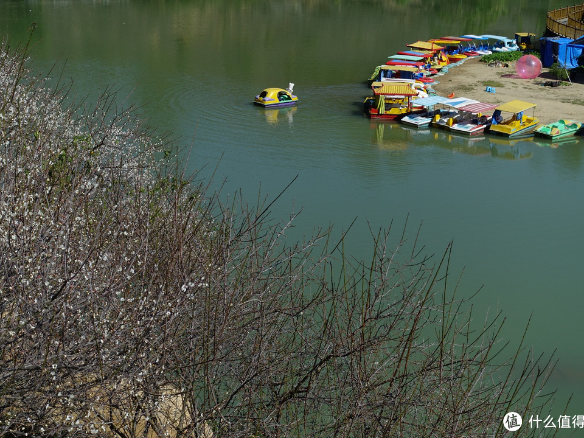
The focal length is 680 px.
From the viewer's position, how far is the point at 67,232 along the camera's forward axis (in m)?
6.97

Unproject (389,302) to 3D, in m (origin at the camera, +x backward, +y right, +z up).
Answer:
(-12.67, 1.80, -1.56)

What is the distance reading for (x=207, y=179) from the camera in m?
20.0

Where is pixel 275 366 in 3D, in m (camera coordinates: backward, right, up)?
(-7.98, -0.19, -1.74)

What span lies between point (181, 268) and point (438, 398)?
3.09 metres

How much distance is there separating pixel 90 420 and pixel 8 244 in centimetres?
194

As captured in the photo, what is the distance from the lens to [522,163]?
24866mm

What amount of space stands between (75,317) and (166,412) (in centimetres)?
139

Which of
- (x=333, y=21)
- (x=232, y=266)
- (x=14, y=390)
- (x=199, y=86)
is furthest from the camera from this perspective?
(x=333, y=21)

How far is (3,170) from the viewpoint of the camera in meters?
7.97

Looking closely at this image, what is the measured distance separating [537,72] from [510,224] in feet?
65.6

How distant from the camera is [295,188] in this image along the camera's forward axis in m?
20.9

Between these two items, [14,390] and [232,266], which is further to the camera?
[232,266]

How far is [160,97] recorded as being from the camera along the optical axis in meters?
30.4

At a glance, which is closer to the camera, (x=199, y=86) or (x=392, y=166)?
(x=392, y=166)

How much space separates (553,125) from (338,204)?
41.3ft

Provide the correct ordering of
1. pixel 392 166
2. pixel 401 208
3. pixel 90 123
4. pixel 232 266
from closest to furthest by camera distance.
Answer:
pixel 232 266 < pixel 90 123 < pixel 401 208 < pixel 392 166

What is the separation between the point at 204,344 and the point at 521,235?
1366cm

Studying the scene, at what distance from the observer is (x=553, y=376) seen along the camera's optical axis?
40.6 feet

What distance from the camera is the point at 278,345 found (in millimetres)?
8428

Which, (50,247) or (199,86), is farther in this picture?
(199,86)

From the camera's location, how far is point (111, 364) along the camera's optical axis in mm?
6345

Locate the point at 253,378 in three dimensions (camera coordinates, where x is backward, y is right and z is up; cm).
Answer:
(-711, -41, -168)
